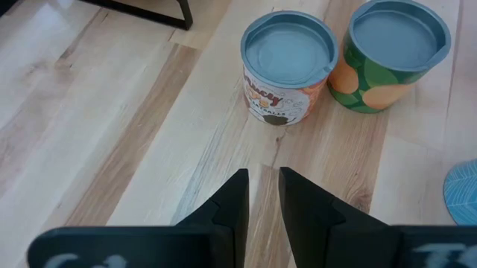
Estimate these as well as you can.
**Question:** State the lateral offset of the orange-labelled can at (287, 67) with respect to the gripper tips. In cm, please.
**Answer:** 2.1 to the right

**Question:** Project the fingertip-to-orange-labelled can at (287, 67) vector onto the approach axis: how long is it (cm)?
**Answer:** 7.3

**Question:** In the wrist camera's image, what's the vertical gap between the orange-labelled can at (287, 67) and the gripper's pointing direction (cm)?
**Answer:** 4.4 up

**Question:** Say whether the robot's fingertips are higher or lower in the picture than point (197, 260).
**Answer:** higher

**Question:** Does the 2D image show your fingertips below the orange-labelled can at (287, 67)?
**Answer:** yes

